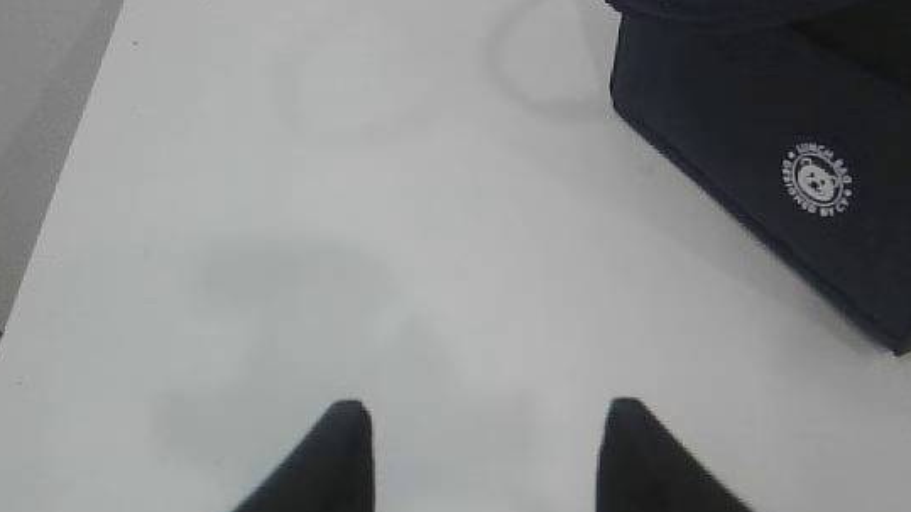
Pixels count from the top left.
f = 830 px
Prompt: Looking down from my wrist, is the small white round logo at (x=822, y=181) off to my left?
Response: Nope

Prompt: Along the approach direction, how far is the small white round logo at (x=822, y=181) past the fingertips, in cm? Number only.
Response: 24.2

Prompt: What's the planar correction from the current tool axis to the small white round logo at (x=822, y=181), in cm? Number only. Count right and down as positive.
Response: [14.5, 2.8]

